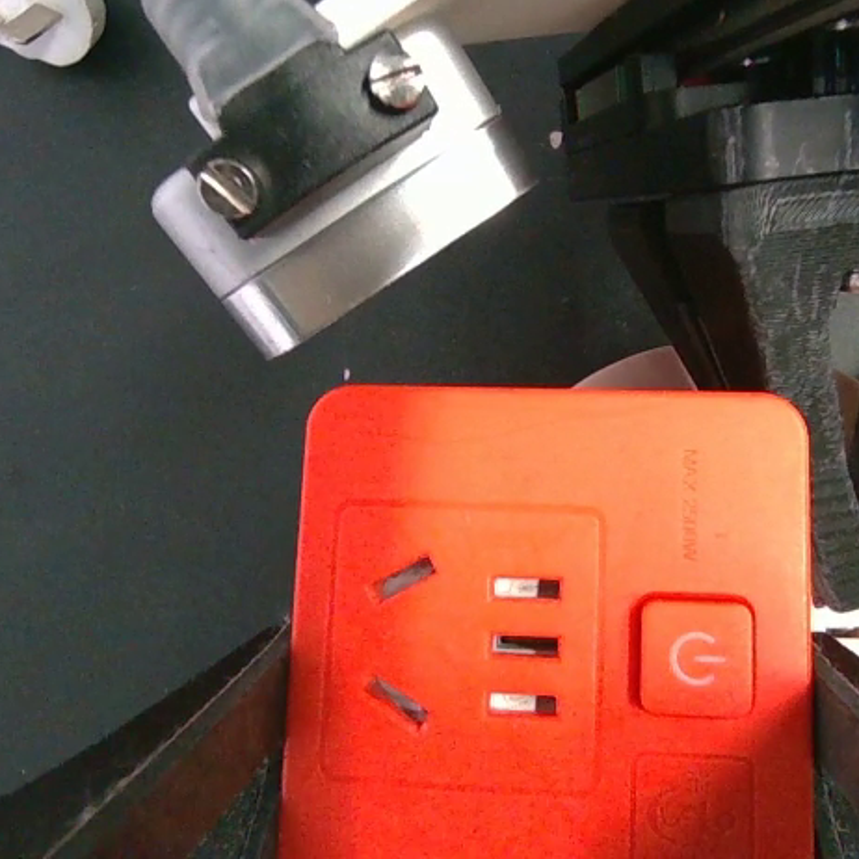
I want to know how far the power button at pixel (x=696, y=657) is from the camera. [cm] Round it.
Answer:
approx. 8cm
